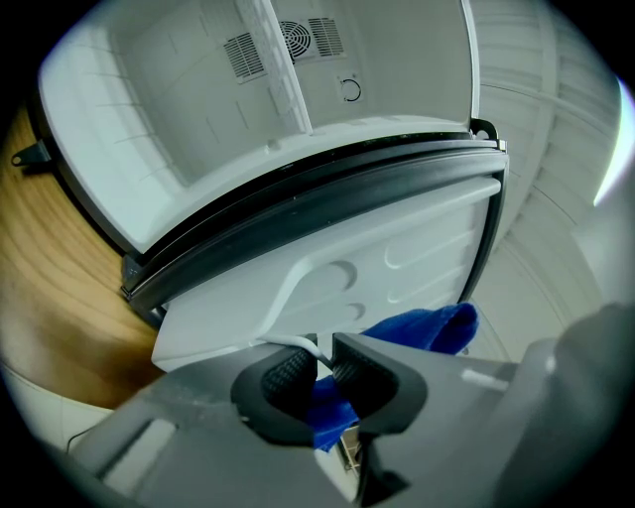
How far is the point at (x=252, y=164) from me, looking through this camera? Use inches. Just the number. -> 4.2
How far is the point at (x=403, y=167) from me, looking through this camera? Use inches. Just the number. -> 3.3
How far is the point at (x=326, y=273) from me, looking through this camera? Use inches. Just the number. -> 5.0
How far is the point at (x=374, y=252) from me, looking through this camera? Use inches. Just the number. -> 5.0
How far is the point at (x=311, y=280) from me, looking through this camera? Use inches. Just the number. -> 5.0
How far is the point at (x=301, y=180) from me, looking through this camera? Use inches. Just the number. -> 3.3
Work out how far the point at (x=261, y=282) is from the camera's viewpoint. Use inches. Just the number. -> 3.4
